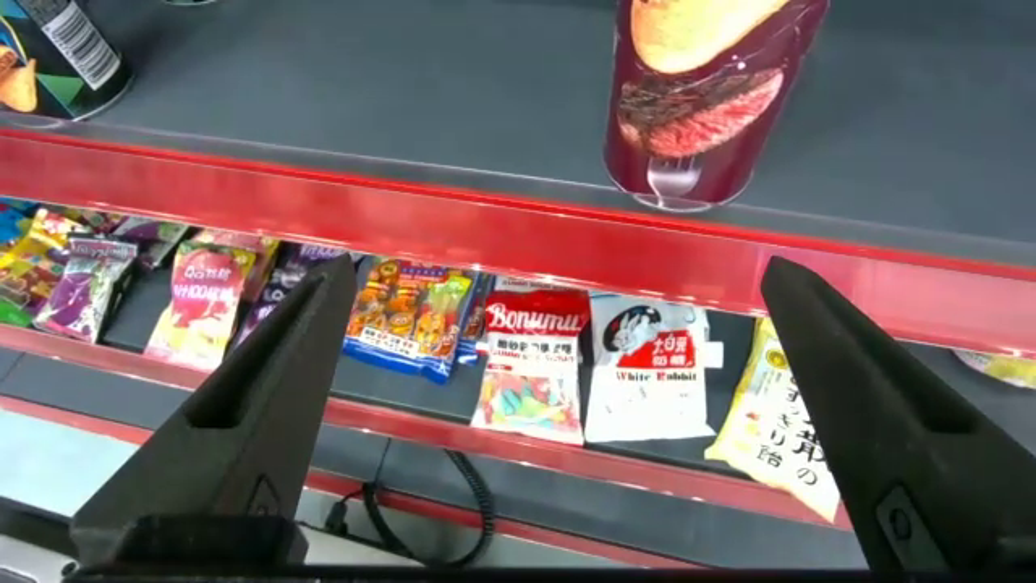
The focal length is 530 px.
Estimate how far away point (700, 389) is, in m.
0.594
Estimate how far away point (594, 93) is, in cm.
27.3
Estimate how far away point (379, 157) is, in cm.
25.4
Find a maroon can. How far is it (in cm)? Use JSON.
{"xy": [709, 54], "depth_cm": 14.8}
